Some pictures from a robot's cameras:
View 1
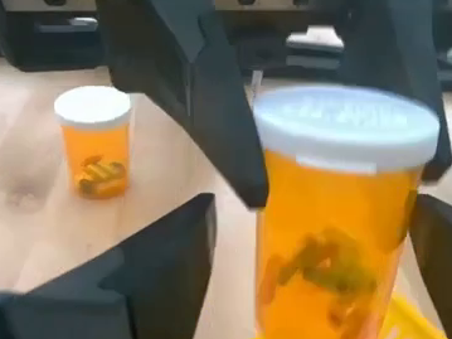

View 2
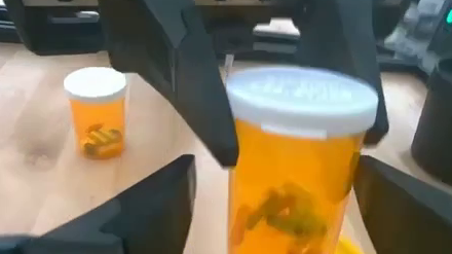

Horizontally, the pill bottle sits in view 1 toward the right.
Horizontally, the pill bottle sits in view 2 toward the right.
